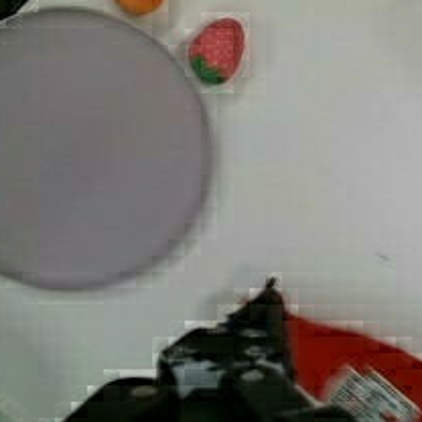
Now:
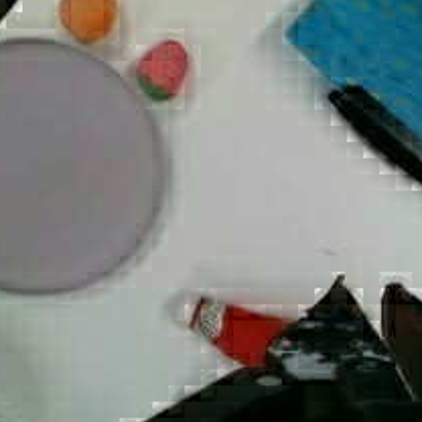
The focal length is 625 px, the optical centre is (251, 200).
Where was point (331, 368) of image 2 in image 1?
on the gripper
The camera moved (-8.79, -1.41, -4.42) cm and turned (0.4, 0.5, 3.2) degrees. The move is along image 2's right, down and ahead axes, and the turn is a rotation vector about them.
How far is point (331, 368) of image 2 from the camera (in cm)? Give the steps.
Same point in image 1: it moves with the camera, so can't triangulate
Depth ~ 11.2 cm
